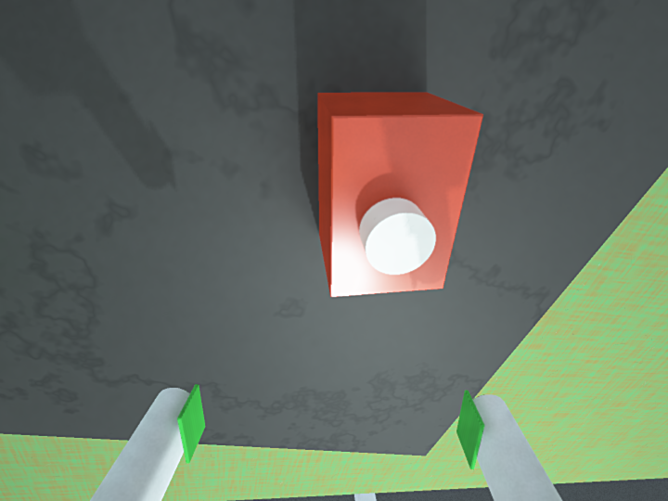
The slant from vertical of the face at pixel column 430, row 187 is 90°.
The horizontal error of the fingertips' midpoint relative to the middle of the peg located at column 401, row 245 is 6 centimeters.
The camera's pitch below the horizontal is 57°.
